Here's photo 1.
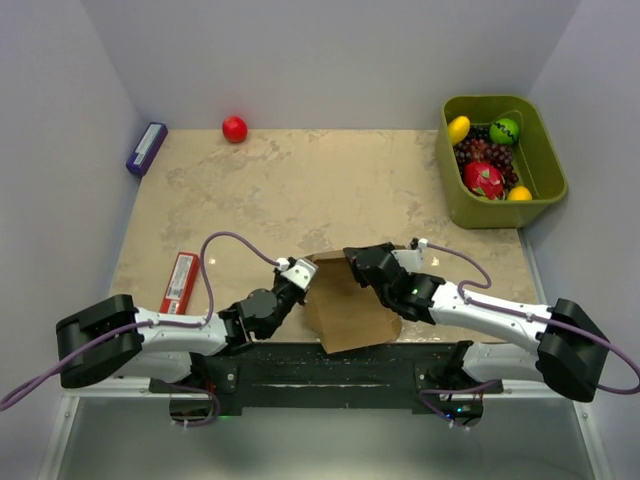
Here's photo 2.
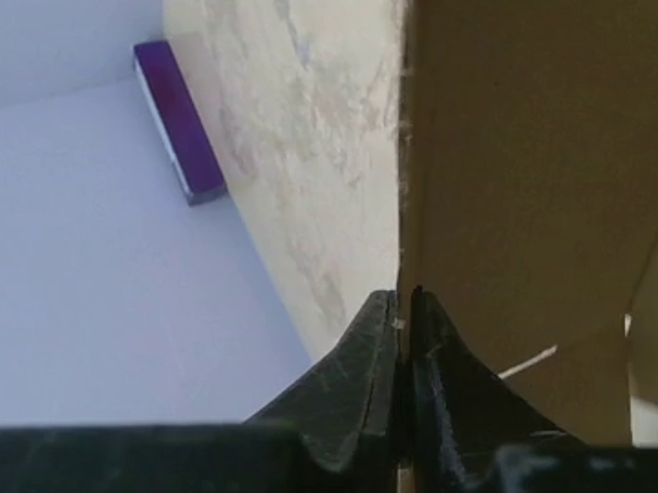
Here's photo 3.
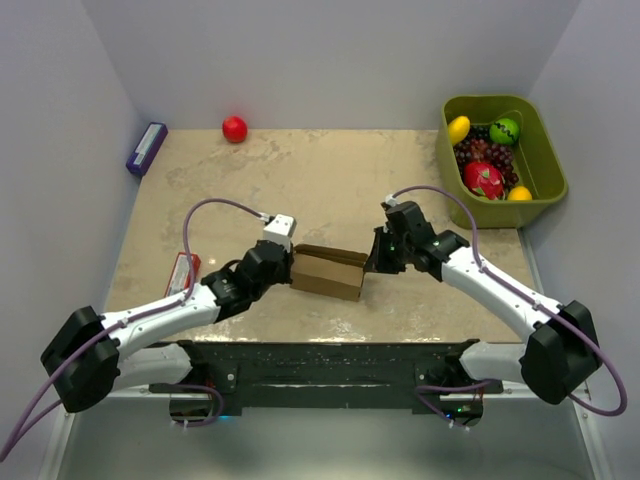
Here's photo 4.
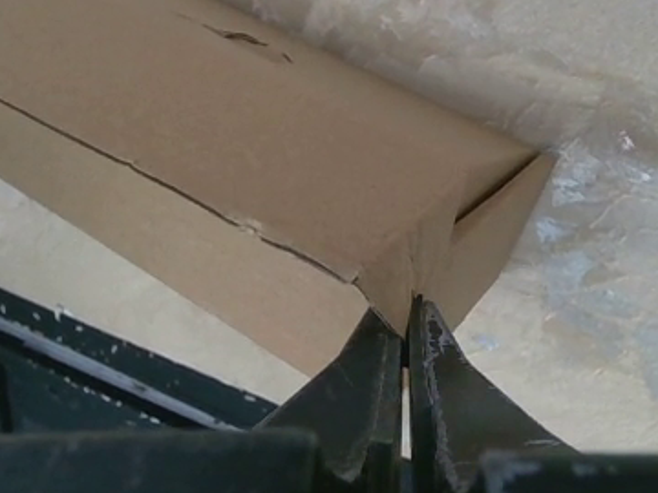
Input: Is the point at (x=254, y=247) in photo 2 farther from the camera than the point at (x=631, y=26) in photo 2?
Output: Yes
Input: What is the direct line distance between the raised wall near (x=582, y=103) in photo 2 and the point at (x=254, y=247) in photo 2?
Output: 67.2 centimeters
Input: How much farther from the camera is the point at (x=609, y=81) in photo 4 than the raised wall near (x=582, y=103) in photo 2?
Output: 5.5 centimeters
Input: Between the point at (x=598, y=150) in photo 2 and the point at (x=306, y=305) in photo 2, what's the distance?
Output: 55.2 centimeters
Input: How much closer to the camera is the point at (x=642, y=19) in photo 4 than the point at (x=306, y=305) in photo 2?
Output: 51.0 centimeters
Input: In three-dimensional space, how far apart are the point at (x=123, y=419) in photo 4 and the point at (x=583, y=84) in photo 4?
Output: 30.8 centimeters
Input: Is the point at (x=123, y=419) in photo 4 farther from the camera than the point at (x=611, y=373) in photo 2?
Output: Yes
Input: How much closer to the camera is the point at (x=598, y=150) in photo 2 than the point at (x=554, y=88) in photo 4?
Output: 5.0 centimeters
